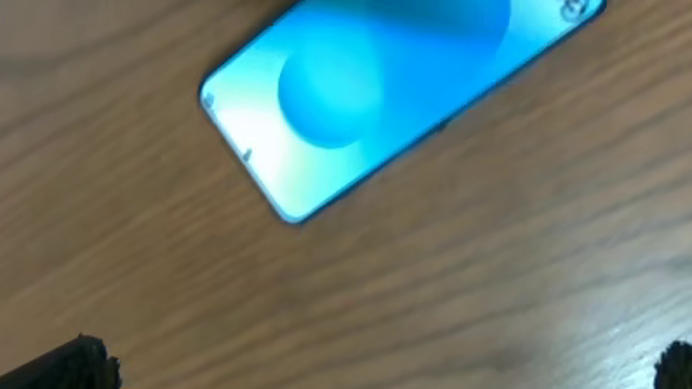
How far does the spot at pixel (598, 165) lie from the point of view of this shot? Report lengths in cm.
20.8 centimetres
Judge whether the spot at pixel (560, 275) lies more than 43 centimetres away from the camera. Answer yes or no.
no
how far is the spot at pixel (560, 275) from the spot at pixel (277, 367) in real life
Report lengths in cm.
13.2 centimetres
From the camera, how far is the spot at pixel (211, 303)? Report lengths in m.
0.267 metres
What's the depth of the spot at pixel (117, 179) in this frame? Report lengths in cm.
26.9 centimetres
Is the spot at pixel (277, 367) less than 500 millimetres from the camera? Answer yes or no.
yes
